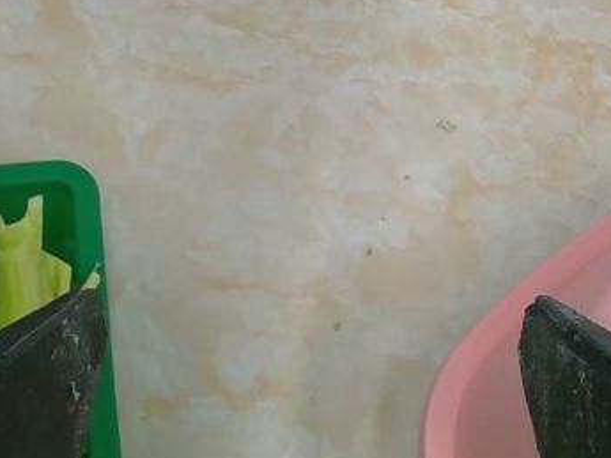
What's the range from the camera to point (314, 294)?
about 41.0 cm

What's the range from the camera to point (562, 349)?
about 12.5 cm

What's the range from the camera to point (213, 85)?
about 45.9 cm

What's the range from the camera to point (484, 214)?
about 45.0 cm

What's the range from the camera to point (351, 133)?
about 45.9 cm

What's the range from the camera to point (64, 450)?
about 12.8 cm

